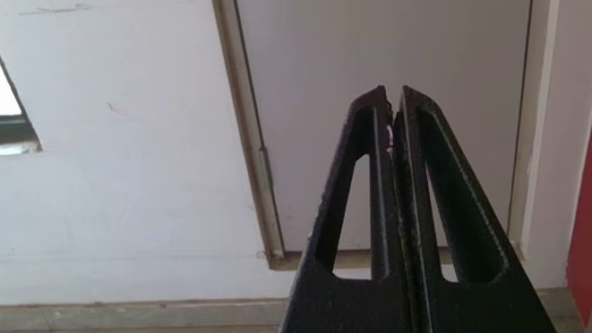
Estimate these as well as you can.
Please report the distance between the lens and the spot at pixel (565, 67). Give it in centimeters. 96.9 centimeters, roughly.
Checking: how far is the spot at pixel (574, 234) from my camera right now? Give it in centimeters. Approximately 117.1 centimeters.
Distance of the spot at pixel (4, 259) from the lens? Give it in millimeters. About 1452 millimeters from the camera.
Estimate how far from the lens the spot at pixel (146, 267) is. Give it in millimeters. It's about 1414 millimeters away.
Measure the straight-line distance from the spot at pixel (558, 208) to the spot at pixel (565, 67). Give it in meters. It comes to 0.328 meters.
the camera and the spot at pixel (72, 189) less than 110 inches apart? yes
